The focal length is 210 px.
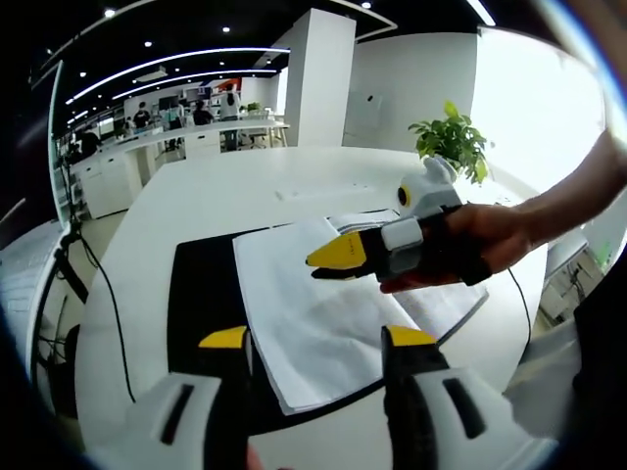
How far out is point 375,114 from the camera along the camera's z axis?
2.775 meters

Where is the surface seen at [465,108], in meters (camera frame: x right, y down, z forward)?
(1.777, -1.510, 1.611)

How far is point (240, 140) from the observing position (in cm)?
390.7

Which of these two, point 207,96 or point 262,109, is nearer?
point 207,96

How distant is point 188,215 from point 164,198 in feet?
0.575

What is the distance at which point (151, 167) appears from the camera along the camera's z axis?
2.238 meters

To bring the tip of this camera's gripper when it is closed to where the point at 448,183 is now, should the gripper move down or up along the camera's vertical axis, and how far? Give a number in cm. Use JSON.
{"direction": "up", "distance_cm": 11.6}

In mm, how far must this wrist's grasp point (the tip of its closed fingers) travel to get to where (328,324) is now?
120

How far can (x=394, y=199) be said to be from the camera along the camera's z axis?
55.7 centimetres

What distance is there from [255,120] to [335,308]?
311.8 centimetres

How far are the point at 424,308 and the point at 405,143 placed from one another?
2.911 m

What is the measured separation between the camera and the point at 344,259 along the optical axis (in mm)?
185

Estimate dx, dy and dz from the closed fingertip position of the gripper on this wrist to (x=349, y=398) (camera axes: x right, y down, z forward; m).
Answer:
(0.029, 0.102, 0.040)

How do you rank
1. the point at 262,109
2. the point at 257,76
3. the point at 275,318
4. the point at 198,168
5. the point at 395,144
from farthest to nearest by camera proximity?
the point at 257,76
the point at 262,109
the point at 395,144
the point at 198,168
the point at 275,318

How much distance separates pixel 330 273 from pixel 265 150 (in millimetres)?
894

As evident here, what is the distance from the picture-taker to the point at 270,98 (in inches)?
221.22

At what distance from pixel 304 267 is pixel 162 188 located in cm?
56.9

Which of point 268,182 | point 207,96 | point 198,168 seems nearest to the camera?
point 268,182

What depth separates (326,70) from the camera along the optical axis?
2.150 meters

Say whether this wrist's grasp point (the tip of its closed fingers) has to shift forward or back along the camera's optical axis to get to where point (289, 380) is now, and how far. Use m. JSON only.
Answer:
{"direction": "forward", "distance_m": 0.052}

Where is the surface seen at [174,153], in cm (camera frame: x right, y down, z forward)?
(-337.7, -196.5, 381.3)

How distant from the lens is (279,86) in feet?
17.029

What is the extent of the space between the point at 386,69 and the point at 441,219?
348.3 centimetres

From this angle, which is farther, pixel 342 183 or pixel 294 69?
pixel 294 69

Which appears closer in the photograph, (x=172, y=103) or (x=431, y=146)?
(x=431, y=146)

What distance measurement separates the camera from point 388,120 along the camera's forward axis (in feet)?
8.619

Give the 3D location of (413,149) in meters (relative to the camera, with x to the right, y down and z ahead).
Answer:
(1.340, -1.179, 2.433)
